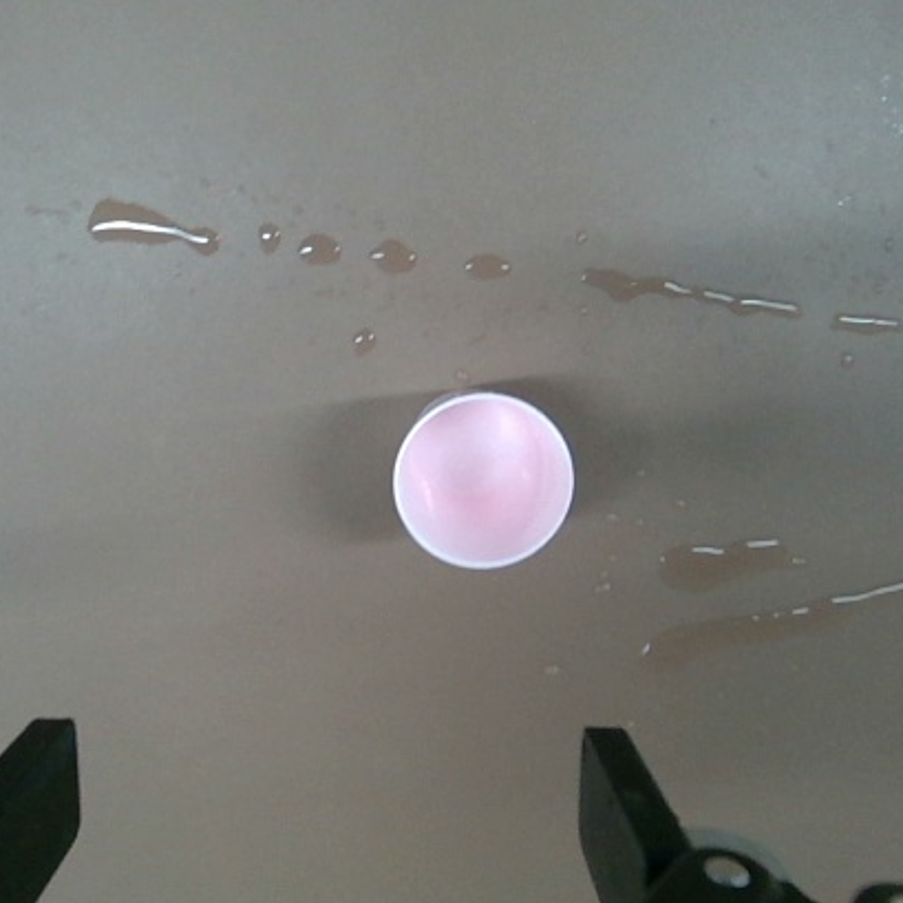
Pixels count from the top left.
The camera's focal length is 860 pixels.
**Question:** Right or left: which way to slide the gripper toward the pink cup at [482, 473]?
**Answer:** Right.

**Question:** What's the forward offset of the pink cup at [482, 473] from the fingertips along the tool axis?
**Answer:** 26.7 cm.

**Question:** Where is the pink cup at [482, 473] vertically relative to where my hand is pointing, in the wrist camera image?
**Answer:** 2.8 cm up.

